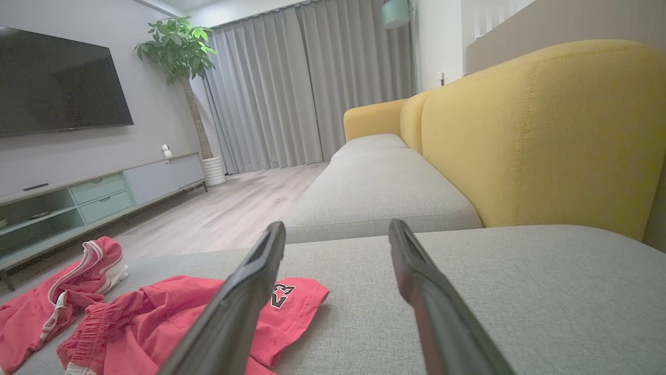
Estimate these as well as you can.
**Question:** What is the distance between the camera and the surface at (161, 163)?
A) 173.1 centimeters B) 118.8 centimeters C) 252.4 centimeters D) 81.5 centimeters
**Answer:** C) 252.4 centimeters

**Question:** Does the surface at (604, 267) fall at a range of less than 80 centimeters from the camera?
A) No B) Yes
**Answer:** B) Yes

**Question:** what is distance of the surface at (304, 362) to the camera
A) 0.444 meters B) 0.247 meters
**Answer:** B) 0.247 meters

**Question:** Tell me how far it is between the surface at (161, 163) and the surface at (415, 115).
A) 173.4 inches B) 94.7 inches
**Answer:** B) 94.7 inches

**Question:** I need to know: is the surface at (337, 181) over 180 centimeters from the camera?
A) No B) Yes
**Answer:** A) No

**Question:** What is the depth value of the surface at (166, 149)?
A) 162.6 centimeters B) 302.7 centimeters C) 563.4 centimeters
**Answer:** B) 302.7 centimeters

